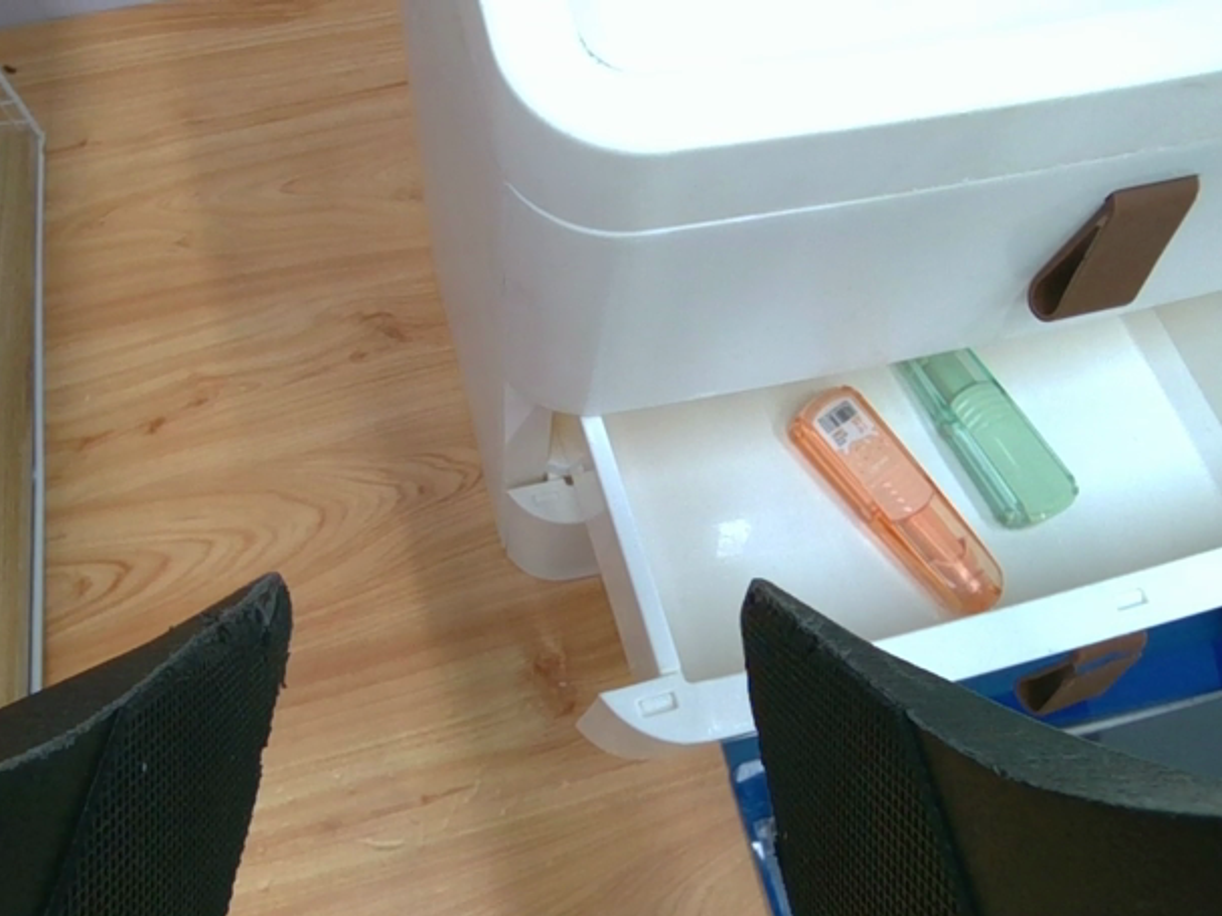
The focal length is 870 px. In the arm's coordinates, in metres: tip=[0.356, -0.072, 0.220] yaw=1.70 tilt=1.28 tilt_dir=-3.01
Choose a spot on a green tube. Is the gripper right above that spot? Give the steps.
Green tube: at (1025, 484)
Spot straight below the gripper: (517, 746)
Offset right in the image ≈ 0.165 m
Offset up in the image ≈ 0.071 m
Image right, in the arm's axes = (cos(yaw), sin(yaw)) = (cos(1.70), sin(1.70)) = (-0.129, 0.992)
Image up, in the arm's axes = (-sin(yaw), cos(yaw)) = (-0.992, -0.129)
Move = offset right × image right + offset up × image up = 0.165 × (-0.129, 0.992) + 0.071 × (-0.992, -0.129) = (-0.092, 0.155) m
Goal = tip + move = (0.356, -0.072) + (-0.092, 0.155) = (0.264, 0.083) m
Length of the move = √((-0.092)² + 0.155²) = 0.180 m
Lined up (within 0.02 m)? 0.180 ≥ 0.02, so no
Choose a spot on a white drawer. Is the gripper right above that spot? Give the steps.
White drawer: at (1192, 397)
Spot straight below the gripper: (517, 746)
Offset right in the image ≈ 0.238 m
Offset up in the image ≈ 0.110 m
Image right, in the arm's axes = (cos(yaw), sin(yaw)) = (cos(1.70), sin(1.70)) = (-0.129, 0.992)
Image up, in the arm's axes = (-sin(yaw), cos(yaw)) = (-0.992, -0.129)
Move = offset right × image right + offset up × image up = 0.238 × (-0.129, 0.992) + 0.110 × (-0.992, -0.129) = (-0.140, 0.222) m
Goal = tip + move = (0.356, -0.072) + (-0.140, 0.222) = (0.216, 0.150) m
Length of the move = √((-0.140)² + 0.222²) = 0.262 m
Lined up (within 0.02 m)? 0.262 ≥ 0.02, so no
